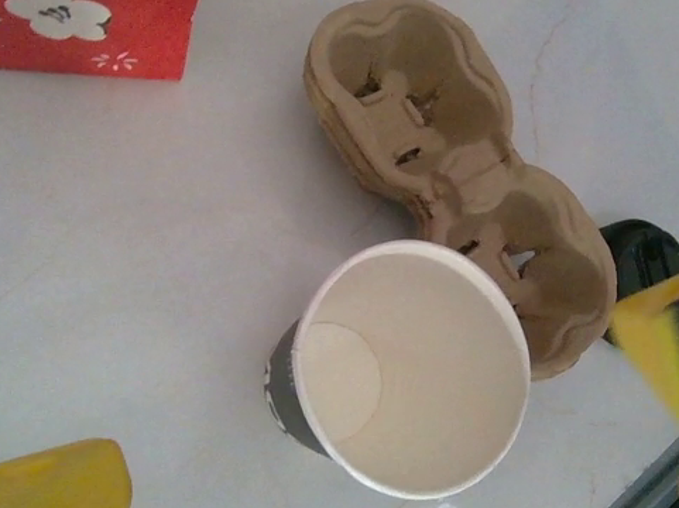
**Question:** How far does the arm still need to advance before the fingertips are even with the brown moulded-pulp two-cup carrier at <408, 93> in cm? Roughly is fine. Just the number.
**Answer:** 27

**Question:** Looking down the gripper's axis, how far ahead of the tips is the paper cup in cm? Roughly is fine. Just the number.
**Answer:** 16

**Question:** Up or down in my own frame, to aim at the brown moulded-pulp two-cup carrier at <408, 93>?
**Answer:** up

